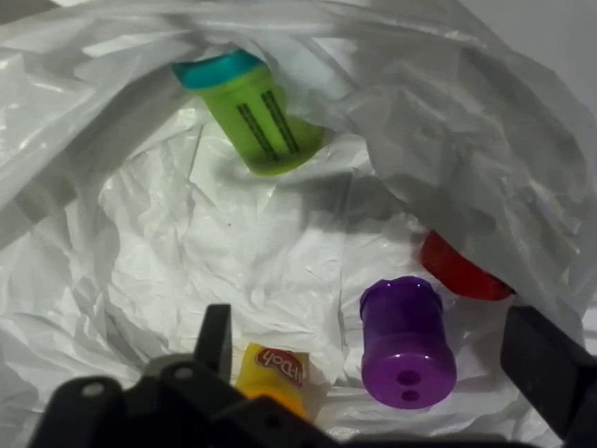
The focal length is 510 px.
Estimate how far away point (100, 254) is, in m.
0.289
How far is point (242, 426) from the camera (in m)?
0.090
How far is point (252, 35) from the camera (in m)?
0.152
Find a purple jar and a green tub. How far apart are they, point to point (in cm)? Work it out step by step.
Purple jar: pixel (407, 347), depth ≈ 24.4 cm
Green tub: pixel (261, 122), depth ≈ 19.7 cm
Offset across the image ≈ 11.8 cm
Depth offset = 24.4 − 19.7 = 4.7 cm
Total distance = √(offset across the image² + depth offset²) = √(11.8² + 4.7²) = 12.7 cm
